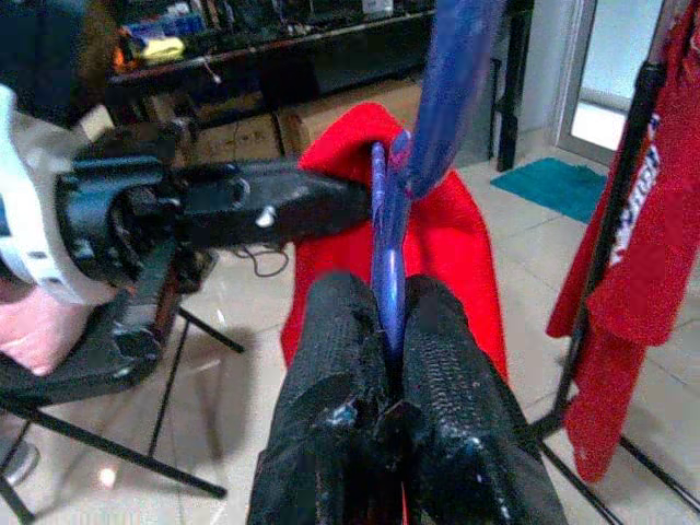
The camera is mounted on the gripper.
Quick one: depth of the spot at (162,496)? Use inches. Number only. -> 36.7
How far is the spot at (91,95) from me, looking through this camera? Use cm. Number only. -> 14.2
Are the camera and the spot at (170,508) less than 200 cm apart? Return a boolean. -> True
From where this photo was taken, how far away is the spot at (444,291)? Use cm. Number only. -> 8.4
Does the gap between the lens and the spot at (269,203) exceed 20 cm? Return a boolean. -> False
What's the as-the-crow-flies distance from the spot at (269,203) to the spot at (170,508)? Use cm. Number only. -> 99.2
